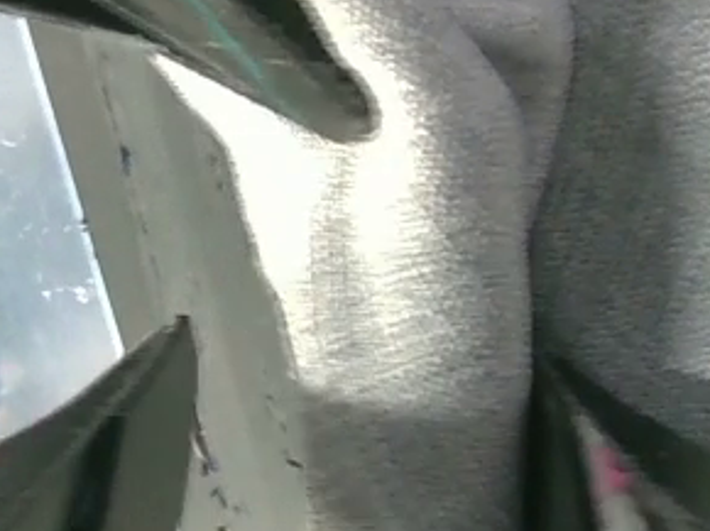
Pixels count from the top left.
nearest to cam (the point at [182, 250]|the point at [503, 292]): The point at [503, 292]
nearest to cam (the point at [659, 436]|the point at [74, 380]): The point at [659, 436]
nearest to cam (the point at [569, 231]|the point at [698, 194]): The point at [698, 194]
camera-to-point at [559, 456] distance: 0.107 m
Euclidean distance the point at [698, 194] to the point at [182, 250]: 0.165 m
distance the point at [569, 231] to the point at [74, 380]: 0.296 m
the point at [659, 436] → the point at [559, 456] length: 0.012 m
